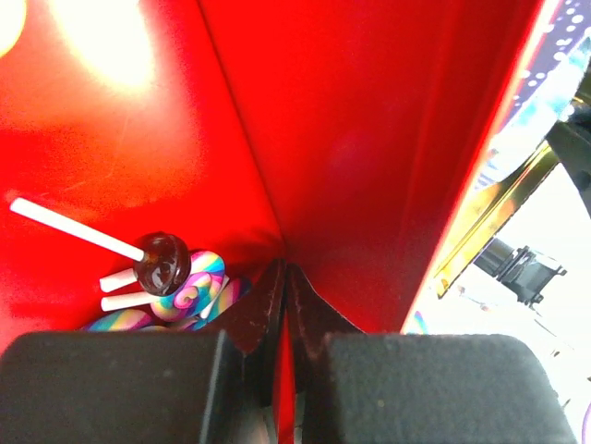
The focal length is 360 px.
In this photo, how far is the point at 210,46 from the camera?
80 mm

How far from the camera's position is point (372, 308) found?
10.4 cm

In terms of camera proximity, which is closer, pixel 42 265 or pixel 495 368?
pixel 495 368

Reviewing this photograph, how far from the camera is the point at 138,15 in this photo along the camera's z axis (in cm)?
6.8

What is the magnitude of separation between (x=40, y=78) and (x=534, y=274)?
61.3 cm

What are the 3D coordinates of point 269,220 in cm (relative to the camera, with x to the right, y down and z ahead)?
(-0.7, -0.2, 12.4)

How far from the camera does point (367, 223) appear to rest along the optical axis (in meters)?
0.08

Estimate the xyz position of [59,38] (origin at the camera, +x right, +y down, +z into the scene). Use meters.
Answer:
(-0.039, -0.032, 0.062)

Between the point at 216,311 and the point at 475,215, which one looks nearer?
the point at 216,311

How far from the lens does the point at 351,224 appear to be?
8.8 centimetres

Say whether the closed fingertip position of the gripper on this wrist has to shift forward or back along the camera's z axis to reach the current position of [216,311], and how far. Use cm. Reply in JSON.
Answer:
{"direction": "back", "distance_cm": 3.2}

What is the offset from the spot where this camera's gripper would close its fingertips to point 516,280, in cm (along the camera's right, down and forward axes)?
(33.5, 6.3, 37.5)

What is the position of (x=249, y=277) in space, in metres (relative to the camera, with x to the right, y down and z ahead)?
(-0.014, 0.019, 0.135)

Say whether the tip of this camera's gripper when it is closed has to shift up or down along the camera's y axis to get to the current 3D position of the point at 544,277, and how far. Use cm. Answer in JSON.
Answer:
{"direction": "down", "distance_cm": 5.8}

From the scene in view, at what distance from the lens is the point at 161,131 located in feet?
0.27

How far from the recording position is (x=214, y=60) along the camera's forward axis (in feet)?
0.27

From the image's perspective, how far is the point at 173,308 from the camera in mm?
109

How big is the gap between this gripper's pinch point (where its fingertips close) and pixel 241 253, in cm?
3.0

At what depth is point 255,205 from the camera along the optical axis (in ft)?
0.38

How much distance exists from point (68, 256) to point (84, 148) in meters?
0.03

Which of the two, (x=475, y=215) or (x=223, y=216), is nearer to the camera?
(x=223, y=216)

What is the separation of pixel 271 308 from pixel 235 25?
67 millimetres

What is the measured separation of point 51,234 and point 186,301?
0.04m

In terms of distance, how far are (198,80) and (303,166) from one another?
0.103 ft

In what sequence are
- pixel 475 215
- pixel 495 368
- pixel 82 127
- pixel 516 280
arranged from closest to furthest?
pixel 495 368 → pixel 82 127 → pixel 475 215 → pixel 516 280

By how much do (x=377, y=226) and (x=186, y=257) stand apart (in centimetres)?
5.0

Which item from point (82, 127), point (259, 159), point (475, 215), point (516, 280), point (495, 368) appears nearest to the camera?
point (495, 368)
